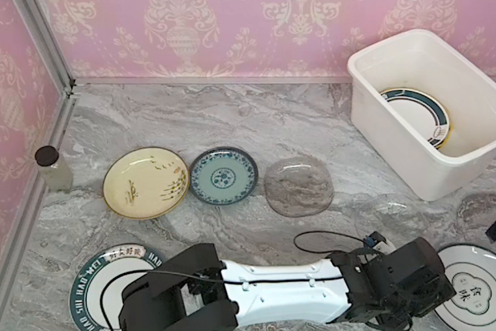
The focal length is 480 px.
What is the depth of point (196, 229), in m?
0.977
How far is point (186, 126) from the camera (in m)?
1.150
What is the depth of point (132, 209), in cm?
99.5
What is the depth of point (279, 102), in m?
1.196
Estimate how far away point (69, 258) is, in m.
0.935
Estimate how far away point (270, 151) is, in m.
1.103
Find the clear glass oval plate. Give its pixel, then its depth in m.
(303, 187), 1.045 m
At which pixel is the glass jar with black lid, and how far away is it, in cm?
(57, 177), 98.3 cm
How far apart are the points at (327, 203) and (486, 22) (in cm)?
57.0
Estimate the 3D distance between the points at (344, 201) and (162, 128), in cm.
45.9
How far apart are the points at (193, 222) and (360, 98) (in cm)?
43.8
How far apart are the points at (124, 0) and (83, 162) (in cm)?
37.4
